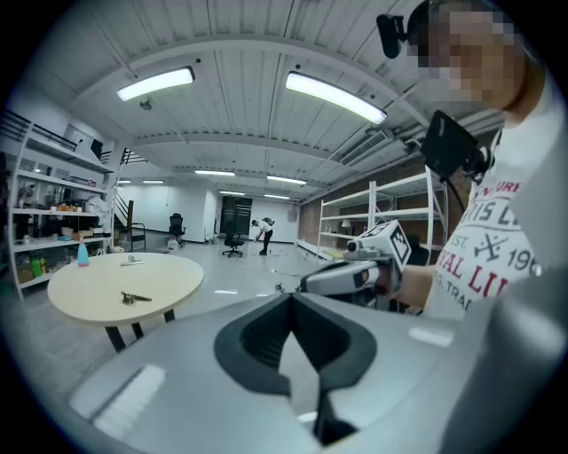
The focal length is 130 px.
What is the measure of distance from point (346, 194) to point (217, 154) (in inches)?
154.57

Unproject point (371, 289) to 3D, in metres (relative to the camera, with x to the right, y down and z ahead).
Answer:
(0.144, 0.107, 0.195)

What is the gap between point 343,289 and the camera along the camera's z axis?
16.5 cm

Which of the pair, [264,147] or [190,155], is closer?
[264,147]

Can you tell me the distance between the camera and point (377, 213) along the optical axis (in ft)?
6.47

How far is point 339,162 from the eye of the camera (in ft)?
9.30

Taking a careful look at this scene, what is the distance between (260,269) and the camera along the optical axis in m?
3.24

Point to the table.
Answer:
(90, 280)

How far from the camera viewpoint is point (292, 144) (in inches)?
102.82

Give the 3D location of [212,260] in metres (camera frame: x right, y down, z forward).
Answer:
(-2.008, 0.903, 3.296)

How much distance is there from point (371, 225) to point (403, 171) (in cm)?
133.6

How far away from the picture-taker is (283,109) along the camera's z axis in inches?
66.53

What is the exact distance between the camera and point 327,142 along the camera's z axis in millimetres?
2453

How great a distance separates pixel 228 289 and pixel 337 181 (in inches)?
183.35

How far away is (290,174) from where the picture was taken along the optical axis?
4424 millimetres

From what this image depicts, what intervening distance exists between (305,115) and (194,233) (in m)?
5.48

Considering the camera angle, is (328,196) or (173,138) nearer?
(173,138)

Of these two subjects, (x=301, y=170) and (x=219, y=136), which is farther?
(x=301, y=170)
